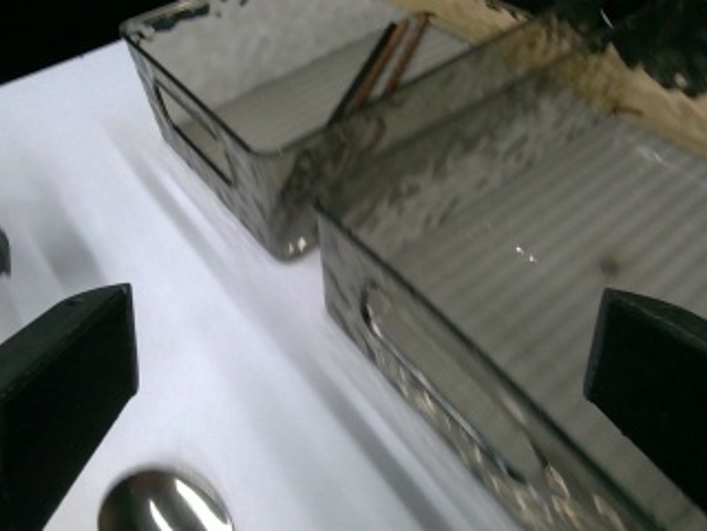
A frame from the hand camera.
Prompt: I'd like to know the distance between the spot at pixel (361, 195) and the spot at pixel (509, 383).
Options: 56 mm | 32 mm | 99 mm
Response: 99 mm

Prompt: So which is further, the spot at pixel (624, 268) or the spot at pixel (509, 383)?
Options: the spot at pixel (509, 383) | the spot at pixel (624, 268)
Response: the spot at pixel (624, 268)

Prompt: Please estimate how far the spot at pixel (365, 49) lies from the spot at pixel (431, 313).
Options: 515 mm | 294 mm
Response: 294 mm

Prompt: Does the spot at pixel (504, 43) sit beyond the 100 mm mark from the camera?
Options: No | Yes
Response: Yes

Prompt: Depth-wise, the spot at pixel (226, 182) or the spot at pixel (365, 49): which comes first?
Options: the spot at pixel (226, 182) | the spot at pixel (365, 49)
Response: the spot at pixel (226, 182)

